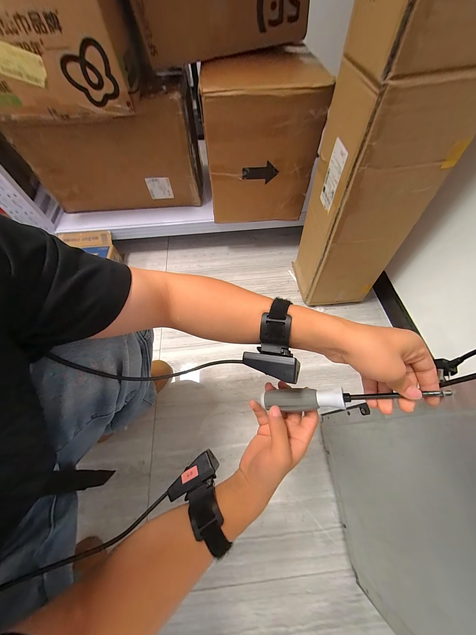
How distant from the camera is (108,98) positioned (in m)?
0.489

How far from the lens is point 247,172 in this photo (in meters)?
0.623

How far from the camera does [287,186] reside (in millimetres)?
673

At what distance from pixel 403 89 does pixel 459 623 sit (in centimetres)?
66.4

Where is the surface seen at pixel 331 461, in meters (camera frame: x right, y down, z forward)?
(0.232, 0.359, 0.527)

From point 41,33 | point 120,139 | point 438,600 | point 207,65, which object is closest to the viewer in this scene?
point 438,600

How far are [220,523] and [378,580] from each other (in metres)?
0.346

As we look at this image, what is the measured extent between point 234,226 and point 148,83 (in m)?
0.464

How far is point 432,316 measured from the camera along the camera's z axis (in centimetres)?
61.4

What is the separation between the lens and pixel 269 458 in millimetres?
249

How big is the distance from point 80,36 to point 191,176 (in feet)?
1.171

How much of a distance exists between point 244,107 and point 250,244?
426mm

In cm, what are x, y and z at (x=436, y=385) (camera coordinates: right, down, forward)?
(21.6, 7.5, 23.2)

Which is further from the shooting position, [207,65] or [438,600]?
[207,65]

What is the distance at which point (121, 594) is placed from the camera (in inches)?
8.21

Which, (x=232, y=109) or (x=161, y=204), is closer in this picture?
(x=232, y=109)

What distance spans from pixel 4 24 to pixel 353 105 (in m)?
0.693

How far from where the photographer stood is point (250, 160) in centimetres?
58.6

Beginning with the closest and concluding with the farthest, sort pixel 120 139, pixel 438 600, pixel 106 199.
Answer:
pixel 438 600
pixel 120 139
pixel 106 199

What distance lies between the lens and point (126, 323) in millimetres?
245

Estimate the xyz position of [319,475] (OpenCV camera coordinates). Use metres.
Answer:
(0.204, 0.395, 0.530)

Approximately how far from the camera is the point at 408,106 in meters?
0.322

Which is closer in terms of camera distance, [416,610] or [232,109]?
[416,610]
